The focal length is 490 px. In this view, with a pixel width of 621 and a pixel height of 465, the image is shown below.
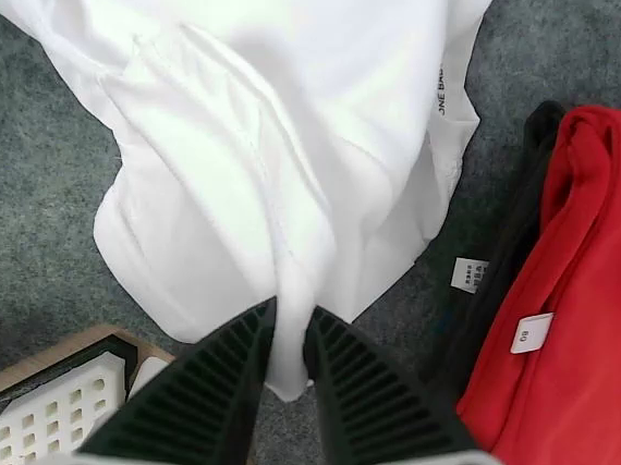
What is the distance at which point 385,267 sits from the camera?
0.221 m

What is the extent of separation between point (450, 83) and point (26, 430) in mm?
231

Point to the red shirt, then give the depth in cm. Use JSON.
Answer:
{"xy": [600, 298], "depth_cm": 17.7}

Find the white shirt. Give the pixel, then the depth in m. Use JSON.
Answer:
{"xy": [274, 113], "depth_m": 0.153}

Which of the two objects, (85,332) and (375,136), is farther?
(85,332)

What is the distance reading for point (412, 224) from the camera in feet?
0.728

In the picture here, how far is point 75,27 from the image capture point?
0.171 metres

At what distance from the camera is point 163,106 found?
0.158 m

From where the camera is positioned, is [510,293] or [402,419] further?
[510,293]

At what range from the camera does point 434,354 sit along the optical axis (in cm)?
24.4

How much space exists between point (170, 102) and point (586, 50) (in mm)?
190

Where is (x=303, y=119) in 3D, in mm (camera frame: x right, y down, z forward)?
(-2, -37, 161)

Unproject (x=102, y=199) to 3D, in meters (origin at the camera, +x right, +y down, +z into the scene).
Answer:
(-0.086, -0.014, 0.207)

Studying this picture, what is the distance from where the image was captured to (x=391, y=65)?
16.5 cm

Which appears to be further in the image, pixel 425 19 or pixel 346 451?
pixel 425 19

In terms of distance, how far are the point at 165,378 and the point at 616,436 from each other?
0.195 metres

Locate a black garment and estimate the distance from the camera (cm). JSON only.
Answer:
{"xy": [502, 288], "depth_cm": 19.8}

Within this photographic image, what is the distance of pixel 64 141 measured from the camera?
0.657 ft

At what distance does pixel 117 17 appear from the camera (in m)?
0.171

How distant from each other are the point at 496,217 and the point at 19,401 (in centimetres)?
22.8
